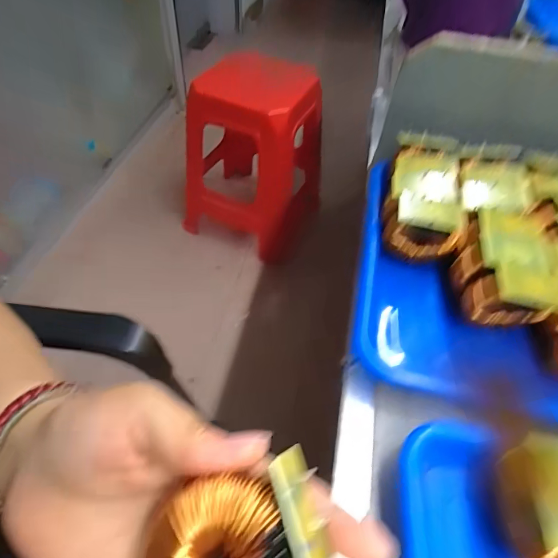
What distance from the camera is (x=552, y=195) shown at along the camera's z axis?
13.07 inches

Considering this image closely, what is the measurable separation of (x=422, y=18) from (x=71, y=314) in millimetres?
667

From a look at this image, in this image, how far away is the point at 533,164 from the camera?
0.36 m

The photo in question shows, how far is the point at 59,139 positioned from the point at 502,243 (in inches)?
54.14

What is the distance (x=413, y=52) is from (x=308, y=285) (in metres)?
1.07

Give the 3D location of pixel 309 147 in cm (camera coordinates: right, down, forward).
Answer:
(10.8, -47.5, 141.2)

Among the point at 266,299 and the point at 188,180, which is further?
the point at 266,299

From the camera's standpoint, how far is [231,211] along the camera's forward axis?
1264 mm

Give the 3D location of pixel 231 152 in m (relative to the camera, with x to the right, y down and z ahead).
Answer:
(-0.161, -0.433, 1.340)

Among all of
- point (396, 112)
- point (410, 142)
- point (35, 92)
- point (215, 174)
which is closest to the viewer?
point (410, 142)

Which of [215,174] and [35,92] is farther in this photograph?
[215,174]

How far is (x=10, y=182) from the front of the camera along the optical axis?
1310 mm

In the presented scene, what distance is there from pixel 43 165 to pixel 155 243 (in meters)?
0.44

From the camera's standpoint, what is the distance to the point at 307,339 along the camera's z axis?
1.51m

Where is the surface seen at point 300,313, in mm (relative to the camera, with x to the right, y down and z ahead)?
(80, 130, 1471)

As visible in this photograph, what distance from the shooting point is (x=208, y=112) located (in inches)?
40.28

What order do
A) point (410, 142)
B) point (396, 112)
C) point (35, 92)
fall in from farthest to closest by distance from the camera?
1. point (35, 92)
2. point (396, 112)
3. point (410, 142)

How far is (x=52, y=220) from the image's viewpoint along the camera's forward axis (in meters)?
1.40

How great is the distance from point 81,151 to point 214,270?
606 millimetres

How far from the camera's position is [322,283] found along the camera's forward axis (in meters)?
1.40

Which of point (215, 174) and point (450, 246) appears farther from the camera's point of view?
point (215, 174)

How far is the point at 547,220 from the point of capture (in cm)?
31.8

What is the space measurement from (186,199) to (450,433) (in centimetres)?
115.6
